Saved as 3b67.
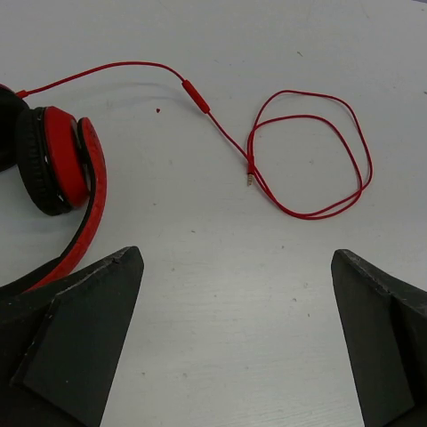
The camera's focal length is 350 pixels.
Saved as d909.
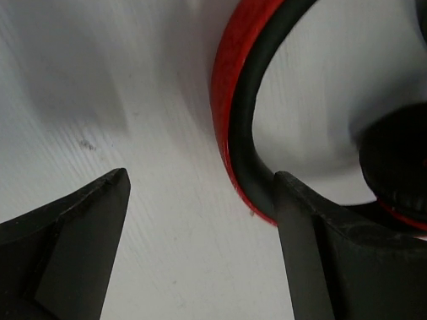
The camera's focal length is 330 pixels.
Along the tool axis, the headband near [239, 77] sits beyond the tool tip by 2 cm.
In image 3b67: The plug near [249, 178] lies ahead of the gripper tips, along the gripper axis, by 20 cm.
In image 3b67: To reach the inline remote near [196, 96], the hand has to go left.
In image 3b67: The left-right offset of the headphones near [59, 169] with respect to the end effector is 14 cm left.
